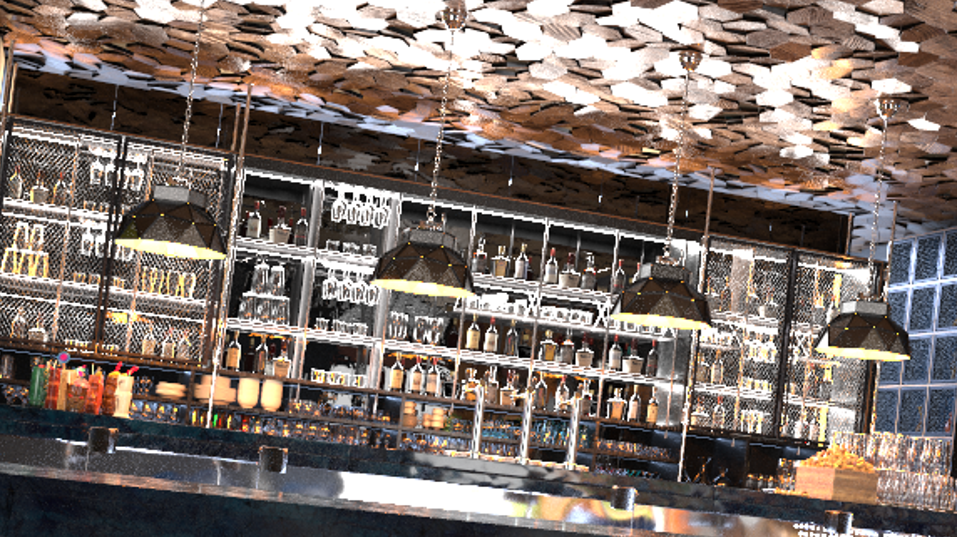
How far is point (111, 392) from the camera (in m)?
7.456
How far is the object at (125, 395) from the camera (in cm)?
738.9
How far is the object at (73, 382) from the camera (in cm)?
752.0
